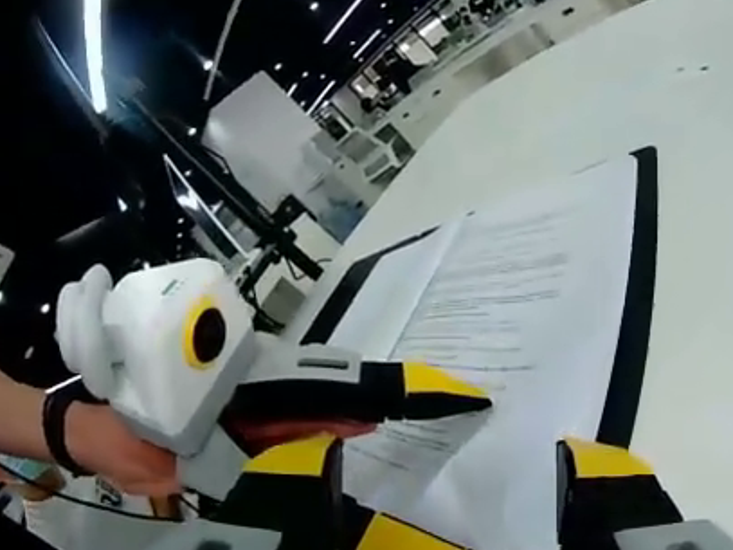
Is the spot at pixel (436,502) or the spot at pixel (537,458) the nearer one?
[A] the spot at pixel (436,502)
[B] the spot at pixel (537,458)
[B]
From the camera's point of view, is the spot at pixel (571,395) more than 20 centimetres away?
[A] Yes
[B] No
[B]
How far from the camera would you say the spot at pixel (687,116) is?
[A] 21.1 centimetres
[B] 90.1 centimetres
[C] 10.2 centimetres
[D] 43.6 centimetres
[A]
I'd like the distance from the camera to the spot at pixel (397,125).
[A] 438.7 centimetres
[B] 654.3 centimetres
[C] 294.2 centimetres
[C]
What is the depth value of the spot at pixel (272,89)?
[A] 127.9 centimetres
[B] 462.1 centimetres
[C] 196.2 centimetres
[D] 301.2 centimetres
[B]
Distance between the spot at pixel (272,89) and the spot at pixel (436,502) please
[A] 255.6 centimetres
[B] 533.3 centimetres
[B]
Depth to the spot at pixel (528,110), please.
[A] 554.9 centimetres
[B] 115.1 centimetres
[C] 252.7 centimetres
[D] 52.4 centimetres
[D]
